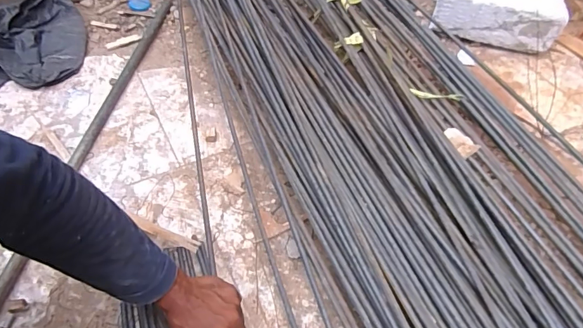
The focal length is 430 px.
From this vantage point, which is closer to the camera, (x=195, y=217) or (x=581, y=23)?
(x=195, y=217)

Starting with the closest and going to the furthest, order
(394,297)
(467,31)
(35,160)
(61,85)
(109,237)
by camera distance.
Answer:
(35,160), (109,237), (394,297), (61,85), (467,31)

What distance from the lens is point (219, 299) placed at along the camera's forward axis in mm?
519

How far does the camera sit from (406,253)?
0.602 m

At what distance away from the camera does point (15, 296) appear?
59.0cm

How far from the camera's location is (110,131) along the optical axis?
807 mm

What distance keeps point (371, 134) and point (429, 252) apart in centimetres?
21.5

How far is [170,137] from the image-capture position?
2.650ft

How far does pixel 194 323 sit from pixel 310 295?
200mm

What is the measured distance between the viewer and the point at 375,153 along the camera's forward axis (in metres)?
0.695

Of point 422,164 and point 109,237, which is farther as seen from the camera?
point 422,164

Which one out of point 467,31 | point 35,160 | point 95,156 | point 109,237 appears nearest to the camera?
point 35,160

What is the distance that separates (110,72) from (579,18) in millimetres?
1152

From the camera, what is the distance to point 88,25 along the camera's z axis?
3.355ft

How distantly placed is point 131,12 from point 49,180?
32.08 inches

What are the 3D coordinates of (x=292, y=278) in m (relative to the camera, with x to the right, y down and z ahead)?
(0.000, 0.175, 0.651)

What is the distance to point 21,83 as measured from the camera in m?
0.858

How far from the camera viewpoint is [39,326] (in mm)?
569

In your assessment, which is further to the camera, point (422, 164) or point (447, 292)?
point (422, 164)

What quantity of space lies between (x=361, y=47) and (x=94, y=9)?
704 millimetres

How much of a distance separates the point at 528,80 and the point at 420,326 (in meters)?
0.689

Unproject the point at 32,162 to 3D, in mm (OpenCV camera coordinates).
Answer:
(-237, -1, 369)

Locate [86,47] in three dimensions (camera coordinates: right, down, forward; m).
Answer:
(-0.487, -0.276, 0.975)
